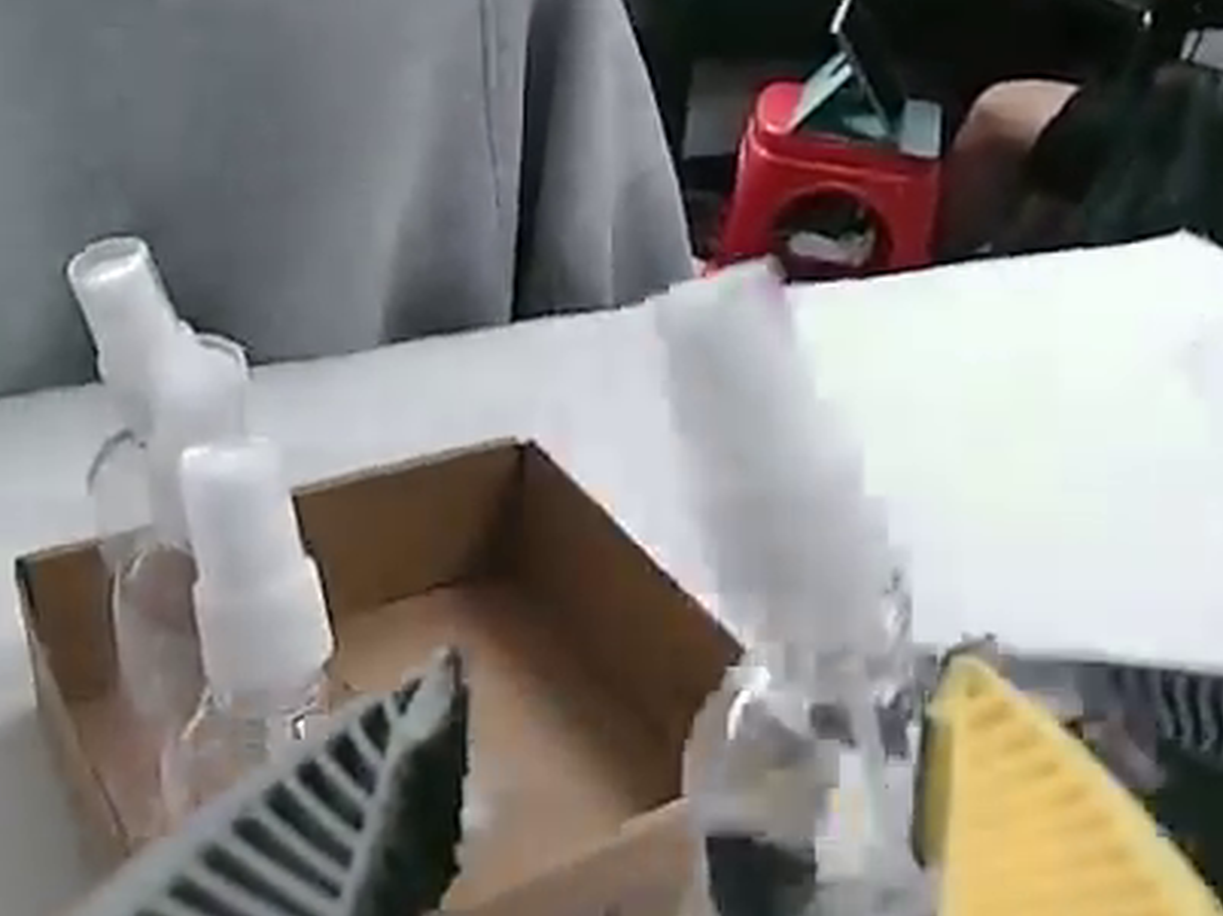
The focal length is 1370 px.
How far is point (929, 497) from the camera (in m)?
0.531
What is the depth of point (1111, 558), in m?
0.501
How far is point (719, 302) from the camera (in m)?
0.158
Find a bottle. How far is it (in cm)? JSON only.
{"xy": [257, 594], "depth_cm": 25.7}
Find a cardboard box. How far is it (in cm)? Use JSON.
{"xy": [473, 552], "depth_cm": 45.6}
